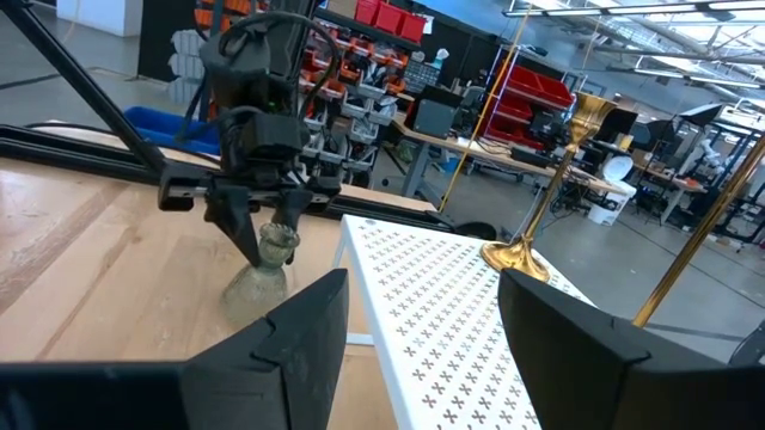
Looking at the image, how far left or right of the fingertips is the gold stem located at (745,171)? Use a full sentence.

Lining my fingers up with the gold stem located at (745,171) takes a sideways move of 18 cm right.

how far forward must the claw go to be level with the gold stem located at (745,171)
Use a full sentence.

Along where the gripper points, the separation between its tips and the gold stem located at (745,171) is 10 cm.

